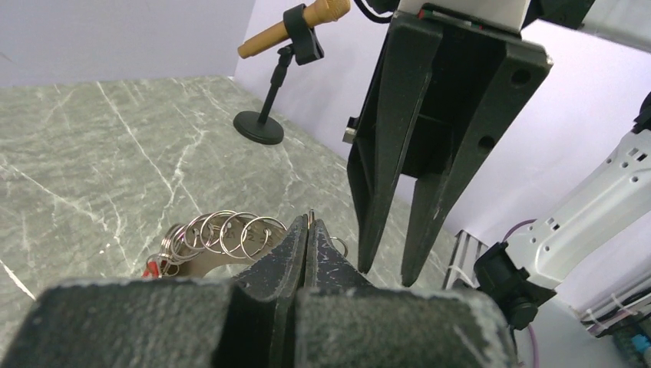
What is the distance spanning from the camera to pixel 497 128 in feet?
0.51

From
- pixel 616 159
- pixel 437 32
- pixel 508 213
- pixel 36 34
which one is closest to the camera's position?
pixel 437 32

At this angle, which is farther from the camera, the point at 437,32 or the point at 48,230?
the point at 48,230

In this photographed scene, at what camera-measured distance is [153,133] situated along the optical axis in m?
0.56

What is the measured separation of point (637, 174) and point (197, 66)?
0.81 metres

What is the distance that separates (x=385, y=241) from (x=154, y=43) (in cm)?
59.4

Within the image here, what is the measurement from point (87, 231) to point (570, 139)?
0.77m

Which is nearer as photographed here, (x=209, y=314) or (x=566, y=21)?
(x=209, y=314)

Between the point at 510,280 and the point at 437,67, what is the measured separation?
0.35m

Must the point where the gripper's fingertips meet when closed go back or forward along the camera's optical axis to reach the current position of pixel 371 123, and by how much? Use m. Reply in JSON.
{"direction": "forward", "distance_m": 0.041}

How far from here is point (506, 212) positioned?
70.1 cm

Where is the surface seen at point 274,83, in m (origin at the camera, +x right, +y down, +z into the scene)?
(-0.099, -0.204, 0.656)

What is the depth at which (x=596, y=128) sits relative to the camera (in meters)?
0.58

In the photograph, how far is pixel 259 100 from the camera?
0.84m

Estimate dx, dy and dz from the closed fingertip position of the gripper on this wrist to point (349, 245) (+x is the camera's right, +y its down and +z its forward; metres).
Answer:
(0.047, 0.081, 0.397)

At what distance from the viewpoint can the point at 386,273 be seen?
530mm

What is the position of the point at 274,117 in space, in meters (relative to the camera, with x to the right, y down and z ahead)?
(-0.122, -0.166, 0.804)

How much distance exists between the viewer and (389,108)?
0.16 metres

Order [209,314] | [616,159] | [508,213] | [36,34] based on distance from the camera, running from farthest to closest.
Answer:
[508,213] > [36,34] > [616,159] > [209,314]

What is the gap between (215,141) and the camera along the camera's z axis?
2.014 feet

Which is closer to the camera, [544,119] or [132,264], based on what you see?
[132,264]

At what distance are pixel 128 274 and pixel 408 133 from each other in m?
0.34

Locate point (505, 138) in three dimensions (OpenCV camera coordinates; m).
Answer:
(0.361, -0.095, 0.657)

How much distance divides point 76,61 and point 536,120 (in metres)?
0.83

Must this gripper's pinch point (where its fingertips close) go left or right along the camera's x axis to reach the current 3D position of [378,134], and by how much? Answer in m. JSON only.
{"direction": "right", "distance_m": 0.032}

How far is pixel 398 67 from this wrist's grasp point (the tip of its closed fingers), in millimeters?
82

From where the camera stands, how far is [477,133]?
15.8cm
